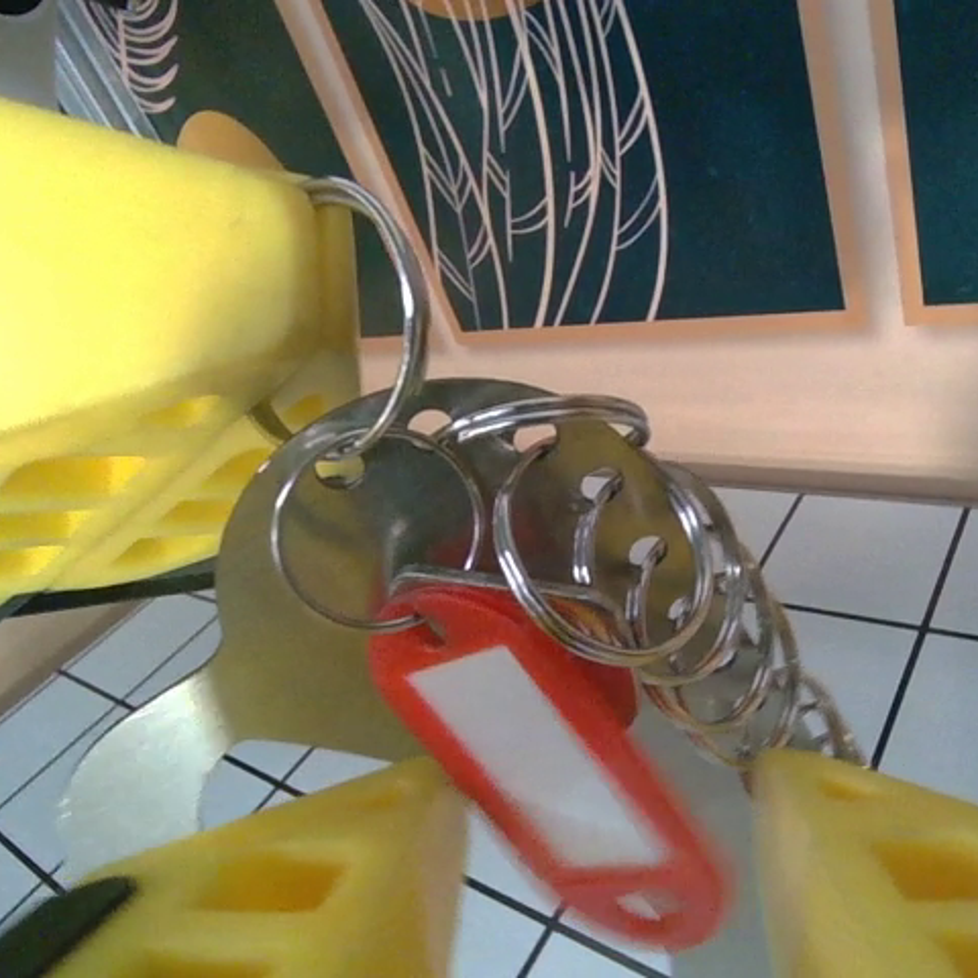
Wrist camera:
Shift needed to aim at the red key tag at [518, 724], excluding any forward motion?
Needs 1.0cm left and 1.4cm up to point at the red key tag at [518, 724].
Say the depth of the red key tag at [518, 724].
I'd say 8.3cm.
